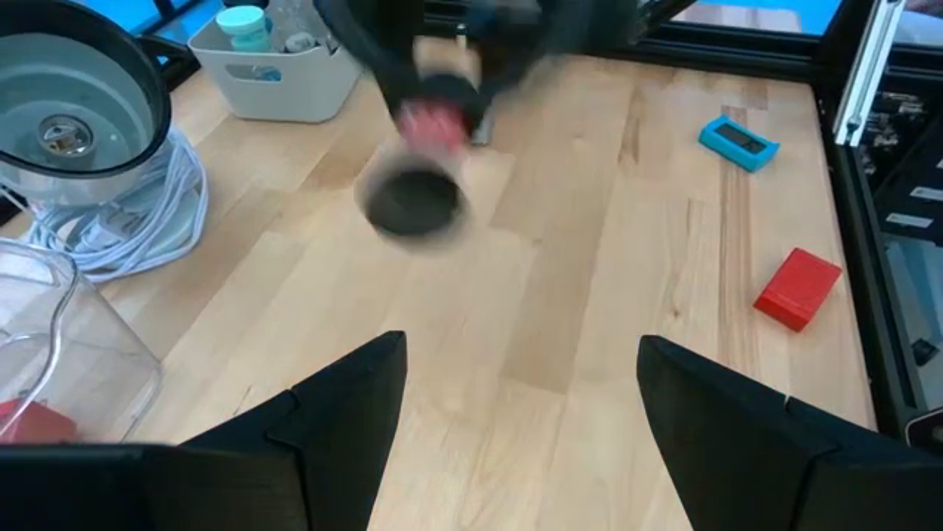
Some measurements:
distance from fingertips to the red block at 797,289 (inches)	12.7
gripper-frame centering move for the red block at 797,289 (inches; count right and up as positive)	(8.7, -2.9)
